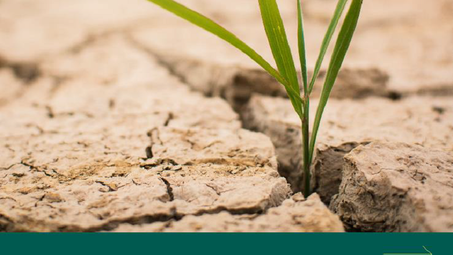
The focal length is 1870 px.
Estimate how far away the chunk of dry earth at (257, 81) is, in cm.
91.9
